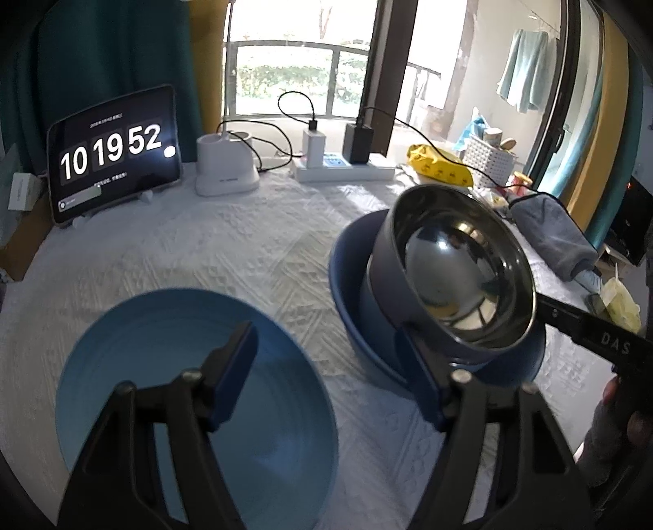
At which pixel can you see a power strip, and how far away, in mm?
[343,167], 396 mm

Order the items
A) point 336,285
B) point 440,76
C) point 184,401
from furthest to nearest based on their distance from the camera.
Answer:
point 440,76 → point 336,285 → point 184,401

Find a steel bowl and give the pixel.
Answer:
(461, 277)

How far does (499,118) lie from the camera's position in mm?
1551

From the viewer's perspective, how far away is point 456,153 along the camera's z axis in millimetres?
509

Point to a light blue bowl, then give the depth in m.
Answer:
(163, 338), 0.158 m

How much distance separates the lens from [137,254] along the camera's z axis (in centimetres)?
22.9

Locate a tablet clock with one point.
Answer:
(114,155)

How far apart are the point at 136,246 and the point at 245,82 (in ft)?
5.774

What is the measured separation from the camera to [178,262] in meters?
0.233

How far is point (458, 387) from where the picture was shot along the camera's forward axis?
0.068 m

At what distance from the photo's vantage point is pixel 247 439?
12.3cm

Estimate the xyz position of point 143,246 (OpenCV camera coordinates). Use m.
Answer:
(-0.213, -0.020, 0.239)

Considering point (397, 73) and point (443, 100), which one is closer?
point (397, 73)

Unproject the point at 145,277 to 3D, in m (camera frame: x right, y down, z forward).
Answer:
(-0.185, 0.015, 0.210)

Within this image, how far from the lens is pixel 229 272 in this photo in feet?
0.770

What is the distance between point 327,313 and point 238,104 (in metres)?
1.885

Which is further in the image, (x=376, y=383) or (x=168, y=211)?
(x=168, y=211)

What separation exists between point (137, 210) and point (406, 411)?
1.324ft

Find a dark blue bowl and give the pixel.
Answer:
(347, 285)

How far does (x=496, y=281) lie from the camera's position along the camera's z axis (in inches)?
6.07

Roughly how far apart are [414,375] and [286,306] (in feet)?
0.481
